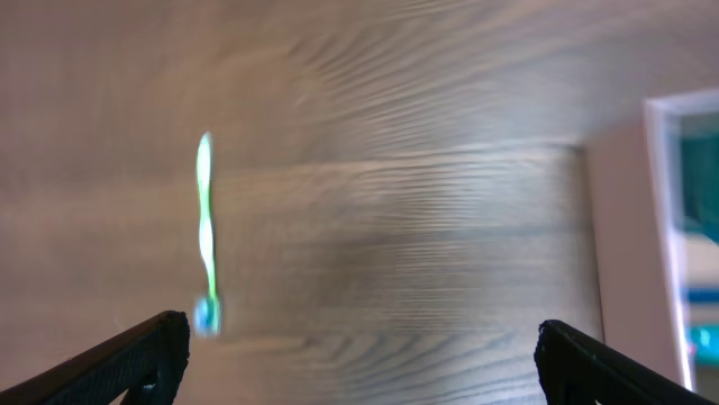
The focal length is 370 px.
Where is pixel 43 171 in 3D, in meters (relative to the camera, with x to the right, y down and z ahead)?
(-0.361, -0.036, 0.410)

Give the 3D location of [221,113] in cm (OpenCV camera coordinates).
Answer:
(-13.9, -9.1, 36.5)

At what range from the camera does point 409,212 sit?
32.7cm

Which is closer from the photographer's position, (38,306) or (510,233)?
(510,233)

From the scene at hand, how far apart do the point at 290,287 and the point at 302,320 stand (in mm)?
33

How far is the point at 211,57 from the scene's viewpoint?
0.368 m

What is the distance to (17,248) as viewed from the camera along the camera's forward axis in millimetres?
417

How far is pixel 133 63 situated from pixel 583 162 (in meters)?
0.451

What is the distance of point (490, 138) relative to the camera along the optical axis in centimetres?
31.3

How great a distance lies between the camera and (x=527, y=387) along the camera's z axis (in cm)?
30.5

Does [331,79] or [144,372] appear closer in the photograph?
[144,372]

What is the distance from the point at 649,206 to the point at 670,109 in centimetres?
5.5

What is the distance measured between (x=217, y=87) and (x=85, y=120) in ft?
0.541

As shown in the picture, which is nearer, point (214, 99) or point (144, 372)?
point (144, 372)

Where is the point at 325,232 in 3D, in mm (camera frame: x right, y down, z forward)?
(-33, 27, 342)

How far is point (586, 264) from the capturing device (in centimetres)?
29.7

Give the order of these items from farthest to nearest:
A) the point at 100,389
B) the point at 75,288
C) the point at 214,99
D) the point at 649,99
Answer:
the point at 75,288 → the point at 214,99 → the point at 649,99 → the point at 100,389

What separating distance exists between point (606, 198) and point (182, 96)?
0.393m

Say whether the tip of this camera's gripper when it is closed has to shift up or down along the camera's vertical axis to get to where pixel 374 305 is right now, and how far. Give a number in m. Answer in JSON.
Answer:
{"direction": "down", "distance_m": 0.059}

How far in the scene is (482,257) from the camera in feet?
1.029

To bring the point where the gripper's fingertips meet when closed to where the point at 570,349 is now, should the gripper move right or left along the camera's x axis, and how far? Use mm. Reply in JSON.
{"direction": "right", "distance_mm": 47}

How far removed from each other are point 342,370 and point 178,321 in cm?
27.9

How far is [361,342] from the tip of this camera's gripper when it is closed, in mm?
257

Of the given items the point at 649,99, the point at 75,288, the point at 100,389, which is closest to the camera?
the point at 100,389

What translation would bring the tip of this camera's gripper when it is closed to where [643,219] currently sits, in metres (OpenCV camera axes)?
(0.170, -0.024, 0.121)

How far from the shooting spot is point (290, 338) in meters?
0.349

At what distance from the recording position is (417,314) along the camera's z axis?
325mm
